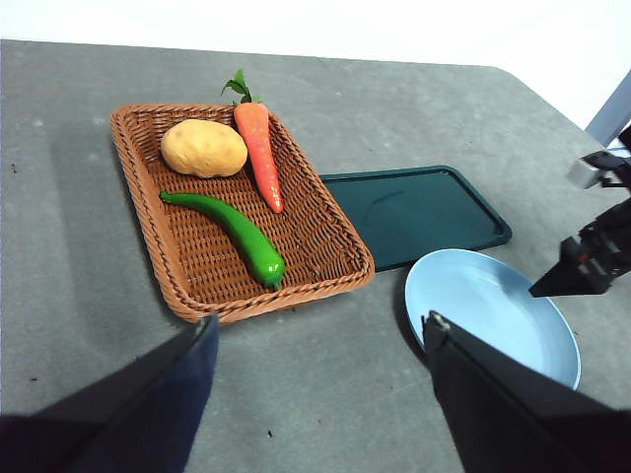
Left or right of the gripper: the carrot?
Relative to my fingers, the carrot is on my left.

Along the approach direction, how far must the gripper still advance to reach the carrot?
In the gripper's forward direction, the gap from the tips to the carrot measures 433 mm.

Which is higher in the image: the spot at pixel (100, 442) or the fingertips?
In the image, the fingertips appear higher than the spot at pixel (100, 442).

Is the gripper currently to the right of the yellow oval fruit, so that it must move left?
yep

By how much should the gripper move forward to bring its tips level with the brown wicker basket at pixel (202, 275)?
The remaining forward travel before the fingers are even with the brown wicker basket is 278 mm.

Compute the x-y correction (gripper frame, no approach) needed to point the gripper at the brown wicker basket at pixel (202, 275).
To center the brown wicker basket at pixel (202, 275) on the tool axis, the gripper moves 114 mm to the left and 111 mm down.

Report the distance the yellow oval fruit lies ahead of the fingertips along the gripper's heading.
The gripper's remaining advance to be level with the yellow oval fruit is 375 mm.

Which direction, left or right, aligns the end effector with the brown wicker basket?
For alignment with the brown wicker basket, the direction of travel is left.

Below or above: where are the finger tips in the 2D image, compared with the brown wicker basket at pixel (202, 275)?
The finger tips appear below the brown wicker basket at pixel (202, 275) in the 2D image.

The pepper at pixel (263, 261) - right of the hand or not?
nope

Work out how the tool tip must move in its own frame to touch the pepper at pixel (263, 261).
The TCP reaches the pepper at pixel (263, 261) after a tool-frame translation of 56 mm to the left, 97 mm down and 278 mm forward.

